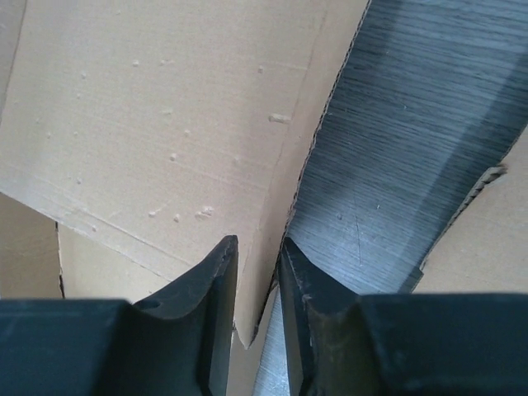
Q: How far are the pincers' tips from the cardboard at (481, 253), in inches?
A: approx 4.3 in
